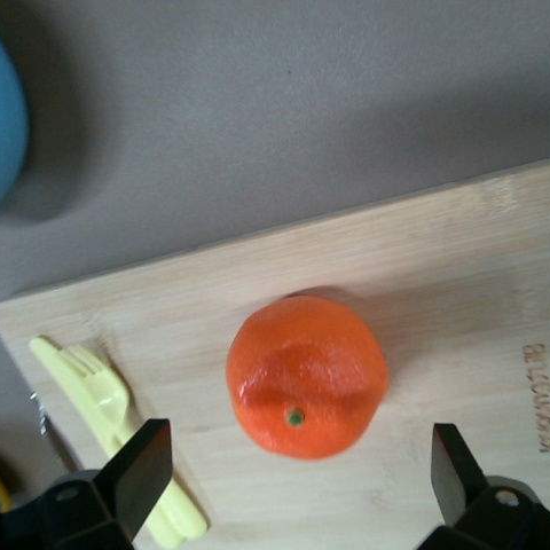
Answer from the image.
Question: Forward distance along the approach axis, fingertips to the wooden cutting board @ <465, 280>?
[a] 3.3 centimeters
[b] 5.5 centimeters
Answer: [b] 5.5 centimeters

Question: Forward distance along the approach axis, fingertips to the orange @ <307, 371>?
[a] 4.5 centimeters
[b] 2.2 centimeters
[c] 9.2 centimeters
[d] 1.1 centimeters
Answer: [b] 2.2 centimeters

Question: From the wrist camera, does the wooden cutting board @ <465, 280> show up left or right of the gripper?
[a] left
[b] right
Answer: [b] right

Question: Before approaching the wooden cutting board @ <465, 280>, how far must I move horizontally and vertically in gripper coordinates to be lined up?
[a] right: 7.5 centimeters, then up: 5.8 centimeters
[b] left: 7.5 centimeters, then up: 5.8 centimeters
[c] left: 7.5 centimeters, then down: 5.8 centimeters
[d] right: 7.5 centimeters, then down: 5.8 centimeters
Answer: [a] right: 7.5 centimeters, then up: 5.8 centimeters

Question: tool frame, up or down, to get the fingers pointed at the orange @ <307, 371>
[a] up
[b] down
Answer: [a] up

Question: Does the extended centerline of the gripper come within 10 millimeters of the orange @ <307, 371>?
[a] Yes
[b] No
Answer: [b] No

